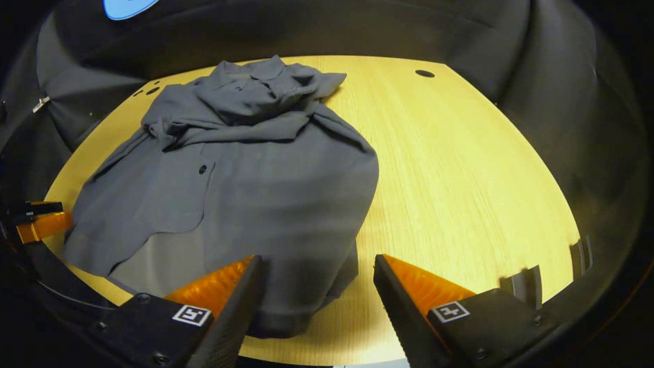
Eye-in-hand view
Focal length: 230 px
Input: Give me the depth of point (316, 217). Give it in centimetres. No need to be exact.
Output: Its depth is about 22cm.
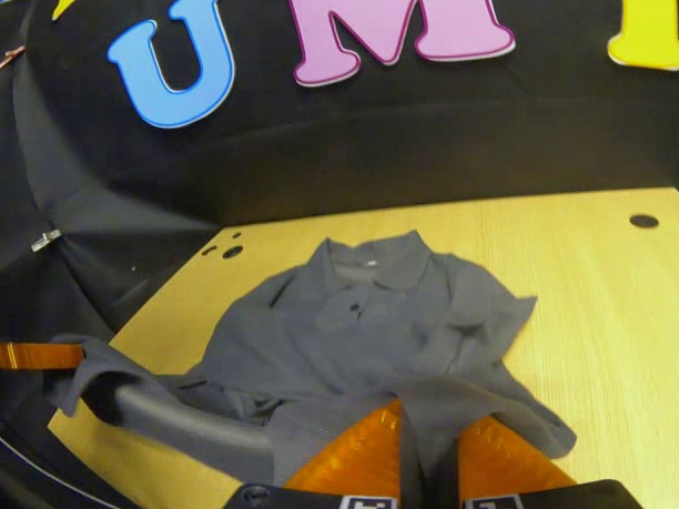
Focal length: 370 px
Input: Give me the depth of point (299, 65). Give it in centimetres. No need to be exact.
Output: Its depth is about 52cm.
